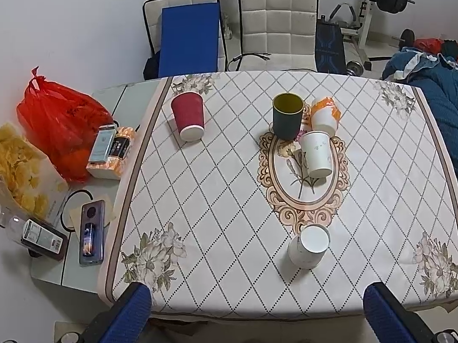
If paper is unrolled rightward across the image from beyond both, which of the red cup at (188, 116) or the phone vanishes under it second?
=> the red cup
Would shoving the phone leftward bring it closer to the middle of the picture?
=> no
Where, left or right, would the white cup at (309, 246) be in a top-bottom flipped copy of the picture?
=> right
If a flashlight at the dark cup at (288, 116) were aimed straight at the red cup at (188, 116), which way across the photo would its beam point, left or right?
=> left
